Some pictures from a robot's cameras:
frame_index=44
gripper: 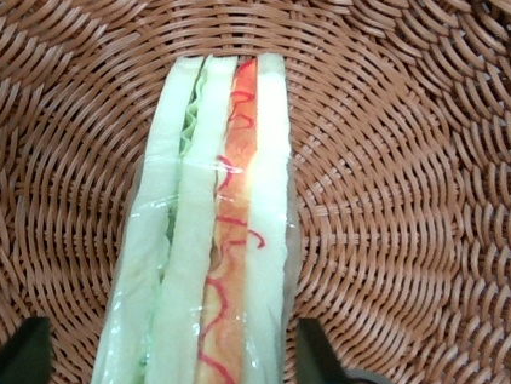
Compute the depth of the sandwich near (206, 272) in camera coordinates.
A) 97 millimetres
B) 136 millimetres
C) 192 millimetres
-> B
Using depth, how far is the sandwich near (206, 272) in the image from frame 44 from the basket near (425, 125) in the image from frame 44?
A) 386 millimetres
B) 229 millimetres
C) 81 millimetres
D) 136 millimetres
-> D
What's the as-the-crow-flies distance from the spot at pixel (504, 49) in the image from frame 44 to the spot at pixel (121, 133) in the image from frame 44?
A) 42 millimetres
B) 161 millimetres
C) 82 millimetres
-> B
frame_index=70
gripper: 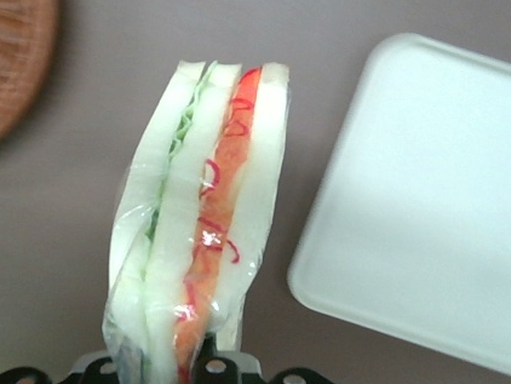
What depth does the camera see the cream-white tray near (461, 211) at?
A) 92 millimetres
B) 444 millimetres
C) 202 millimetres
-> B
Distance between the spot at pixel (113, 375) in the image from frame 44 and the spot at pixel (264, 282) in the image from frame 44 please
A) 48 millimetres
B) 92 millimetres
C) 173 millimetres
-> A
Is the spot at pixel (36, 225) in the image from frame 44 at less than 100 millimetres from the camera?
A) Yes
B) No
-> B
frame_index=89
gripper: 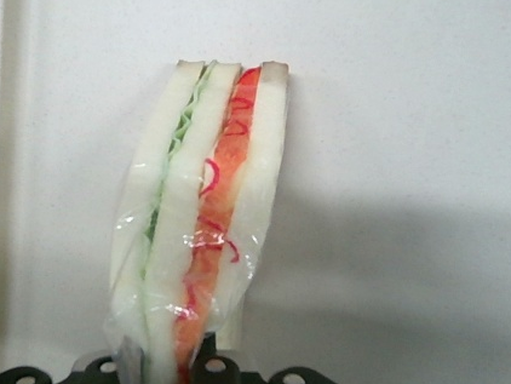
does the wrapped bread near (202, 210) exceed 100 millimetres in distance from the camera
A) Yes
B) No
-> A
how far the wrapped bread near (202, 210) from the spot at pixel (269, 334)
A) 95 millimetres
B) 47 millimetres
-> A
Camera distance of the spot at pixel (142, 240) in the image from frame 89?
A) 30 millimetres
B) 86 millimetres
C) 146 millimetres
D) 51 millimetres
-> C
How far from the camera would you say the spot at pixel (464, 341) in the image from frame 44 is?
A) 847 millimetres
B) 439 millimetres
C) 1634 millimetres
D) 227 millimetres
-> D
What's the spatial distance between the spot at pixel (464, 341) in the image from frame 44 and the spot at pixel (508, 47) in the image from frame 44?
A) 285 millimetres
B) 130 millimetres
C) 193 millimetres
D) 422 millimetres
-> B
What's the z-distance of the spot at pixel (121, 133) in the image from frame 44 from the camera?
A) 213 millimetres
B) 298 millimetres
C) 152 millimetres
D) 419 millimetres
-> A
